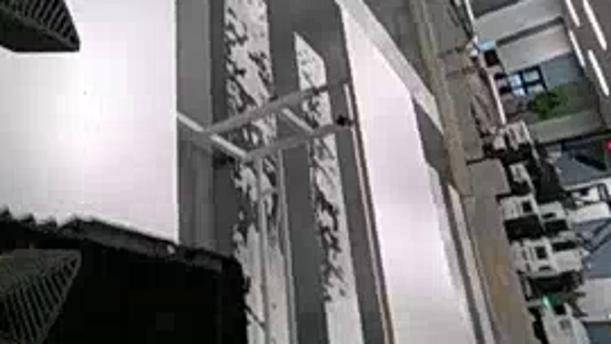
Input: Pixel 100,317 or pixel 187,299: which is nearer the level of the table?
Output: pixel 100,317
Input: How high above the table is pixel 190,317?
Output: 0.107 m
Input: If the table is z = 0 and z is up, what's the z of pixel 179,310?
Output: 0.097 m
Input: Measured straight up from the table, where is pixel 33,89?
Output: 0.000 m
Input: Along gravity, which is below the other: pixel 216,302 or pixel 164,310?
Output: pixel 164,310
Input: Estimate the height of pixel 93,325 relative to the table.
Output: 0.019 m
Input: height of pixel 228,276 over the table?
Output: 0.142 m
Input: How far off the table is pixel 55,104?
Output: 0.000 m
